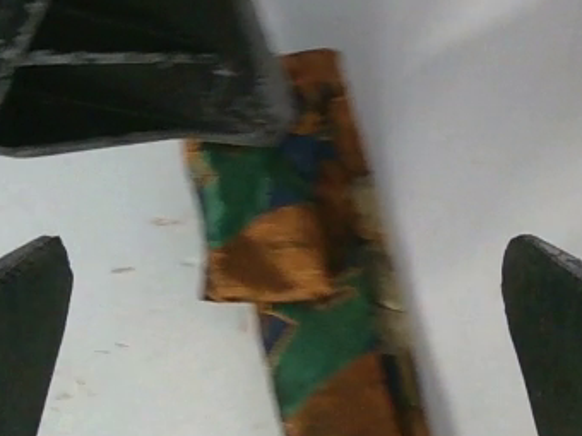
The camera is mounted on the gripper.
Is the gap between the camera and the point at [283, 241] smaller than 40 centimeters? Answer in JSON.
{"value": true}
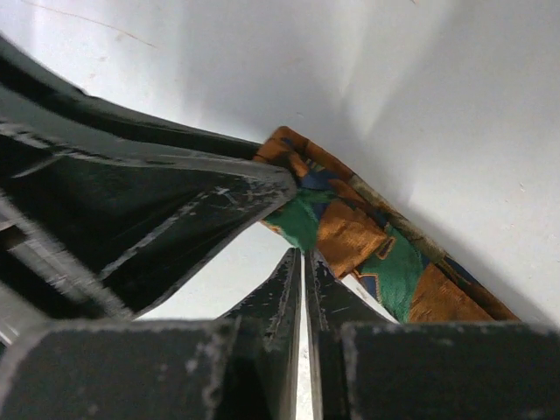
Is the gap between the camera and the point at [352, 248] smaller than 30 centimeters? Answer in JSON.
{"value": true}
